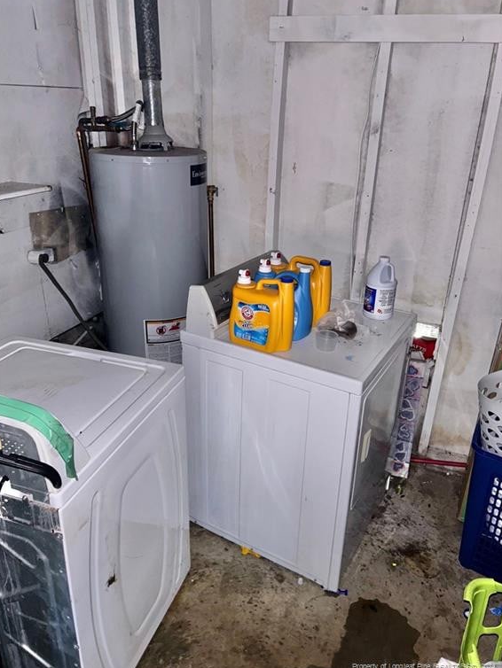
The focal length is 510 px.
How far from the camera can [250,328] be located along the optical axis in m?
1.61

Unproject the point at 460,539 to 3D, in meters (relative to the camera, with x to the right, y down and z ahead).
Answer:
(0.84, 0.82, 2.05)

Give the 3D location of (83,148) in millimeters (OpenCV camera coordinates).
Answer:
(-660, -733, 2003)

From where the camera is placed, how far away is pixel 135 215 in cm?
188

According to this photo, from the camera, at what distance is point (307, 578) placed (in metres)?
1.84

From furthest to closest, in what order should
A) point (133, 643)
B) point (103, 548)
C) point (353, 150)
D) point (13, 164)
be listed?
point (353, 150) → point (13, 164) → point (133, 643) → point (103, 548)

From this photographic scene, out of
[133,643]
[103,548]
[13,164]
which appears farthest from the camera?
[13,164]

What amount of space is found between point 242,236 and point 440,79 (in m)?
1.05

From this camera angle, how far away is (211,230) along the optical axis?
95.0 inches

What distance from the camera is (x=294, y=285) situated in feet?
5.35

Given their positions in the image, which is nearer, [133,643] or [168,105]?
[133,643]

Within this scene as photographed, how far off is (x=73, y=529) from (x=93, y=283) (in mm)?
1407

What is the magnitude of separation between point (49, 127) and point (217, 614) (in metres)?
1.85

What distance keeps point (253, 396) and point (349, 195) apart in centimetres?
106

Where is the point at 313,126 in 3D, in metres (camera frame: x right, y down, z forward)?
(0.26, -0.88, 2.15)

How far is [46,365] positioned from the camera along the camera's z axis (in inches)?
55.3

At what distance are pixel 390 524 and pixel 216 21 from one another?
7.30 ft

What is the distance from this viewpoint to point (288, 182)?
2.28 meters

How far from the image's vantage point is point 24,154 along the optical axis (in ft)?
5.92

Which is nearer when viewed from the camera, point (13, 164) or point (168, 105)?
point (13, 164)

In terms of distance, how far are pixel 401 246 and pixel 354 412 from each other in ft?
3.33

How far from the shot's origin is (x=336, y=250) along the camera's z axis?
231cm
